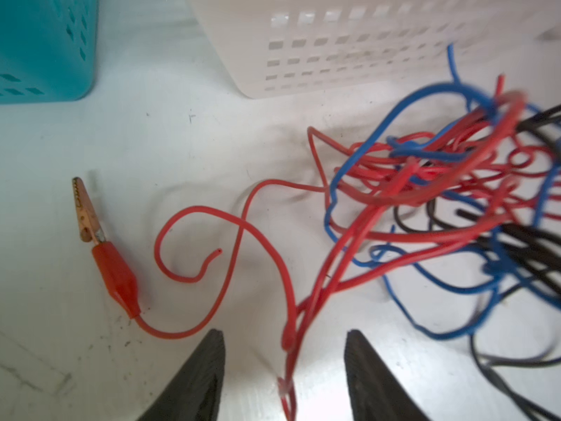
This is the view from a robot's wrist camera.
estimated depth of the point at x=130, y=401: 5.0 inches.
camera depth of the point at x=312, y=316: 3.4 inches.
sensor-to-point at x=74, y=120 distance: 6.1 inches.
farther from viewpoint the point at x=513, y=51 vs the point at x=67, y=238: The point at x=513, y=51.
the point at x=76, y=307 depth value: 5.3 inches.
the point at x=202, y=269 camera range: 5.6 inches.
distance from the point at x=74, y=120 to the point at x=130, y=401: 6.4 inches.
